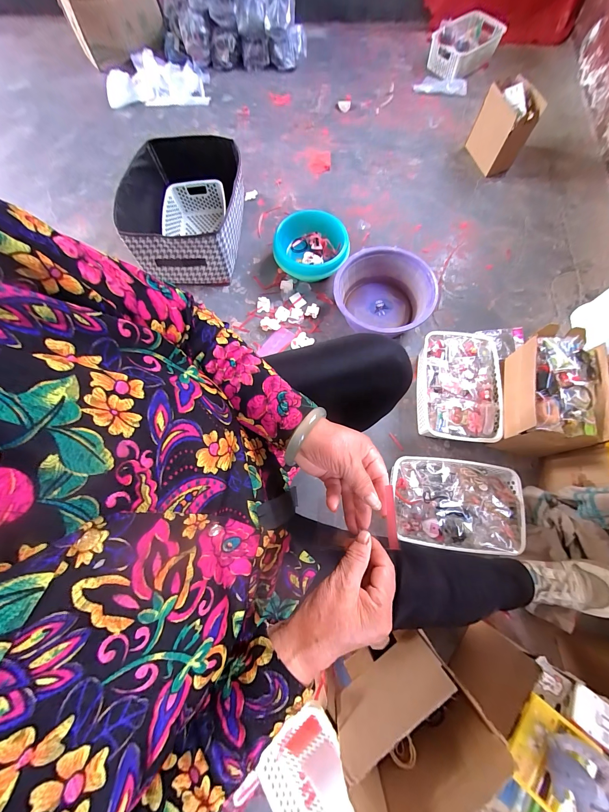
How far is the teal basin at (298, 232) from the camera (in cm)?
93.0
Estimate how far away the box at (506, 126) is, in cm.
96.5
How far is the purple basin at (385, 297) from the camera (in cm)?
86.8
